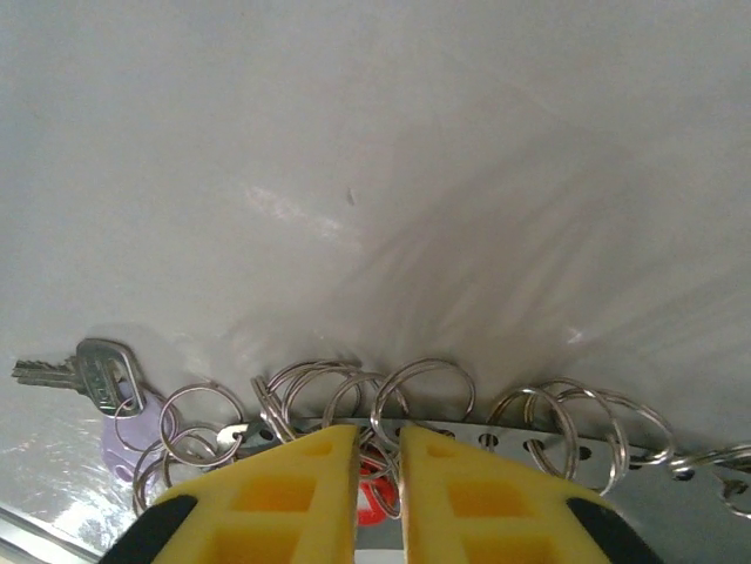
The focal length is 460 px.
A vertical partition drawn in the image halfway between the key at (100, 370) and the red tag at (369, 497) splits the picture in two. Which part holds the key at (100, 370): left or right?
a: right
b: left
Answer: b
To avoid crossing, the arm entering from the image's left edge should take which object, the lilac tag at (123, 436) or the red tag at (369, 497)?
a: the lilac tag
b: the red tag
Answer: a
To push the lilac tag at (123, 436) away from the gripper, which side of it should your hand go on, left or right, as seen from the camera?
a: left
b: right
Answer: b
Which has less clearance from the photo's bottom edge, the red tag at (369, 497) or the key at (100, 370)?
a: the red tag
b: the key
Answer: a
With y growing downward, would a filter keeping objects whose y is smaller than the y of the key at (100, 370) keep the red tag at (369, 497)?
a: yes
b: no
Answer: b
